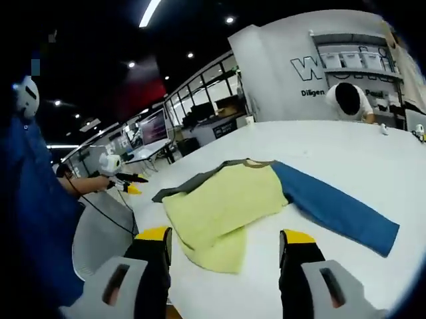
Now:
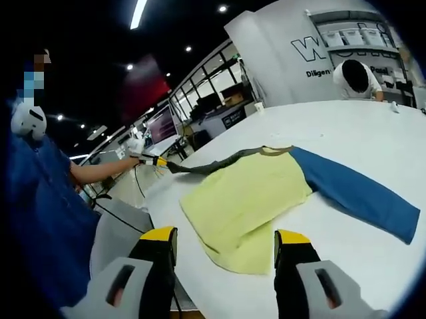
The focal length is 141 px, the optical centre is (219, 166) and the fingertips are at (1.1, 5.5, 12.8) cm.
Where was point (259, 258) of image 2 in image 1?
[232, 258]
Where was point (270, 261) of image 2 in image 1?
[242, 261]
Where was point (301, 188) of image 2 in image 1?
[278, 199]
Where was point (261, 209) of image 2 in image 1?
[238, 214]
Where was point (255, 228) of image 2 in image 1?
[230, 231]
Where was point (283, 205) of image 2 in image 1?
[259, 213]
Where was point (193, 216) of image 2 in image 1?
[174, 216]
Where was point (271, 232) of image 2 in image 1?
[246, 235]
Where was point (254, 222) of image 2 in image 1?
[230, 226]
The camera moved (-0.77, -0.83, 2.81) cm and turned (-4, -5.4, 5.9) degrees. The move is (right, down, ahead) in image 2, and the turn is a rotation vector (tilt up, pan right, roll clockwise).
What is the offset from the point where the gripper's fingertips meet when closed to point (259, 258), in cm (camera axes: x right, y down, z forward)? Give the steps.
Same point in image 1: (232, 258)
Lens distortion: too large to triangulate
Depth by eye ~ 19.4 cm
Right of the camera ~ 6.9 cm
Down from the camera ~ 15.8 cm
Offset = (right, down, depth) - fingertips = (6.9, 15.8, 19.4) - (1.1, 5.5, 12.8) = (5.8, 10.3, 6.6) cm
Is that point where the fingertips would close? no
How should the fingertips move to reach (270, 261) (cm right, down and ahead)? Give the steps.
Same point in image 1: (242, 261)
Lens distortion: too large to triangulate
Depth by eye ~ 18.0 cm
Right of the camera ~ 8.4 cm
Down from the camera ~ 15.7 cm
Offset = (right, down, depth) - fingertips = (8.4, 15.7, 18.0) - (1.1, 5.5, 12.8) = (7.3, 10.2, 5.2) cm
Is that point where the fingertips would close? no
